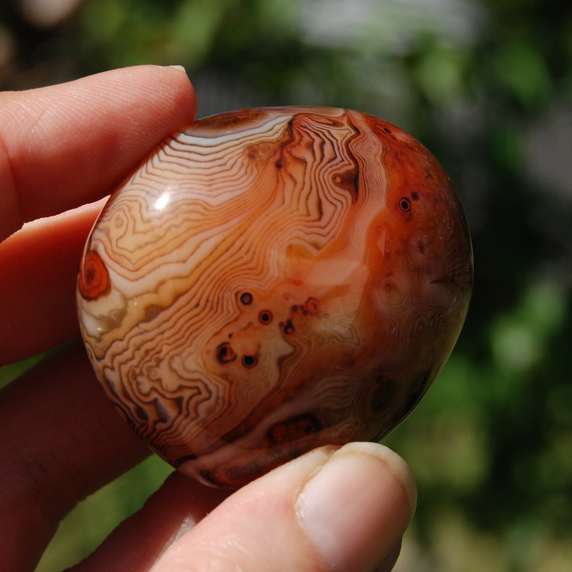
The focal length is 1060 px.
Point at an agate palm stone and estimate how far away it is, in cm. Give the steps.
Pixel: (274, 288)
Opposite edges: (106, 391), (449, 182)
Span in pixels = √((449 − 106)² + (391 − 182)²) = 402 px
Physical span ≈ 5.2 cm
Depth = focal length × physical span / span in pixels = 1060 × 5.2 / 402 = 13.7 cm
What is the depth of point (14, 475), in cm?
17.6
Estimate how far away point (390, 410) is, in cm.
14.4
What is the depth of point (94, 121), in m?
0.163
